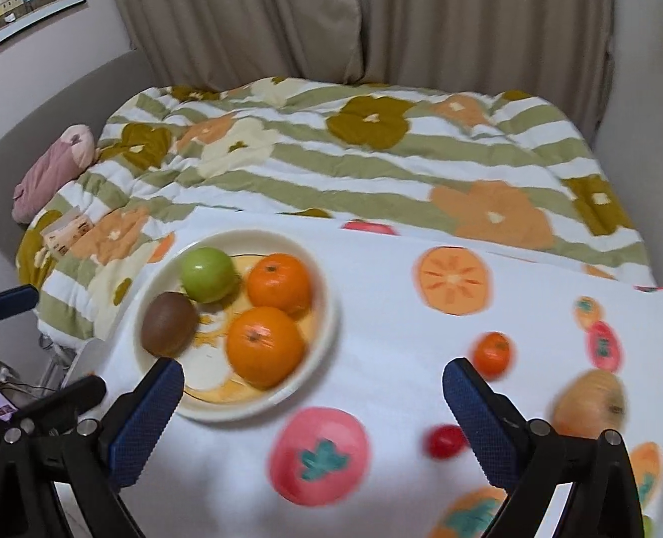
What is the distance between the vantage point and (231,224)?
0.38 meters

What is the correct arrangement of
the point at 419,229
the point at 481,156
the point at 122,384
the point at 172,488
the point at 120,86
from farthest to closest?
the point at 120,86 > the point at 481,156 > the point at 419,229 > the point at 122,384 > the point at 172,488

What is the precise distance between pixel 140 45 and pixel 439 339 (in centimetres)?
173.7

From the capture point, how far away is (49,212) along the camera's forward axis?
24.94 inches

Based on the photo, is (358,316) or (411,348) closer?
(411,348)

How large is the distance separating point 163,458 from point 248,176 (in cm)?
67.6

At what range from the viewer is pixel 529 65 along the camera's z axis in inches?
32.32

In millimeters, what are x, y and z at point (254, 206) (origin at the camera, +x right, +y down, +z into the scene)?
(-176, -146, 684)

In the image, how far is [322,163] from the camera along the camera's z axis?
742 millimetres

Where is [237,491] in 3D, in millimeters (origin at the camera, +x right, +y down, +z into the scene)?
(-69, 173, 185)

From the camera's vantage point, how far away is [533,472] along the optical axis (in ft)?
0.16

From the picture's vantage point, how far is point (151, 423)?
74 millimetres

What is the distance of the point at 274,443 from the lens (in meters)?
0.21

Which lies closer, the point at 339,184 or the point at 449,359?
the point at 449,359

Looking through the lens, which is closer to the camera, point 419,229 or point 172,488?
point 172,488

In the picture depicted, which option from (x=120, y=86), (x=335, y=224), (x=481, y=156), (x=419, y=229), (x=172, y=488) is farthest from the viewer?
(x=120, y=86)

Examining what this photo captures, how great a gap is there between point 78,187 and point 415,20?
1291 mm

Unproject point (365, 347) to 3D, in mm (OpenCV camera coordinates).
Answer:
(29, 67, 257)

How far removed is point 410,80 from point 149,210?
41.59 inches

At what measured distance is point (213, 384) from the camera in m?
0.24

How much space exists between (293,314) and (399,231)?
163 mm

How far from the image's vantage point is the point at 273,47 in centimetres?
99.0

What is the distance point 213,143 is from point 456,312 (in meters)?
0.88
